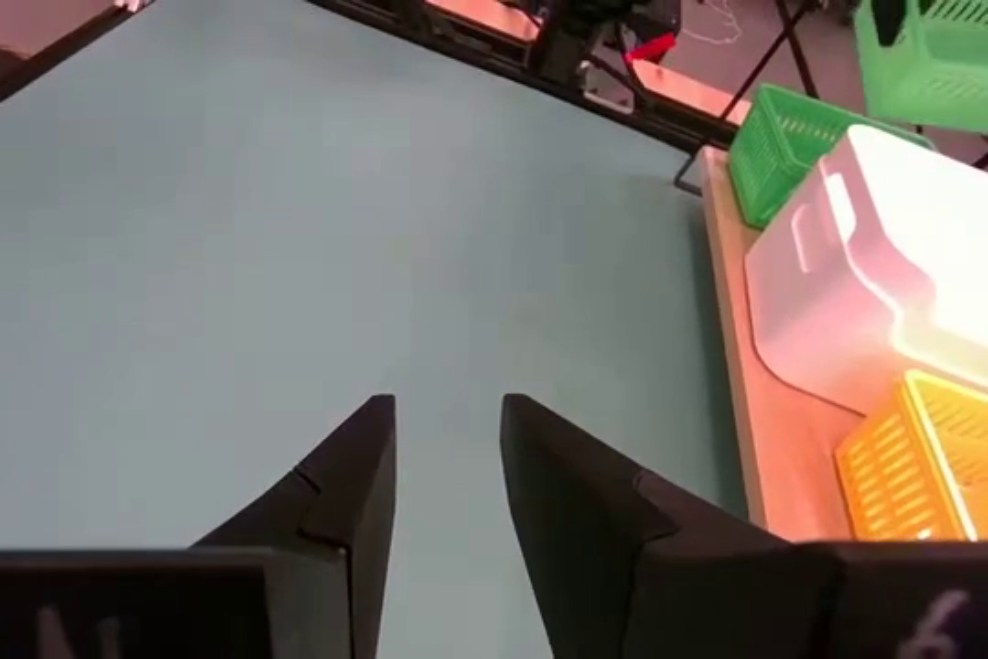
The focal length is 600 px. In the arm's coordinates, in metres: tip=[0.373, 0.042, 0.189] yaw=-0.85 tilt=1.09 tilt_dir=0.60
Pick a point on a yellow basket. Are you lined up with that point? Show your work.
Yellow basket: at (915, 458)
Where the gripper would land if lowered straight down: (330, 652)
Offset right in the picture ≈ 0.250 m
Offset up in the picture ≈ 0.071 m
Picture right, in the arm's axes = (cos(yaw), sin(yaw)) = (cos(-0.85), sin(-0.85)) = (0.660, -0.751)
Picture up, in the arm's axes = (-sin(yaw), cos(yaw)) = (0.751, 0.660)
Move = offset right * picture right + offset up * picture up = 0.250 * (0.660, -0.751) + 0.071 * (0.751, 0.660) = (0.218, -0.141) m
Goal = tip + move = (0.373, 0.042) + (0.218, -0.141) = (0.591, -0.099) m
Distance to move = sqrt(0.218^2 + (-0.141)^2) = 0.260 m
Lined up (within 0.02 m)? 0.260 >= 0.02, so no
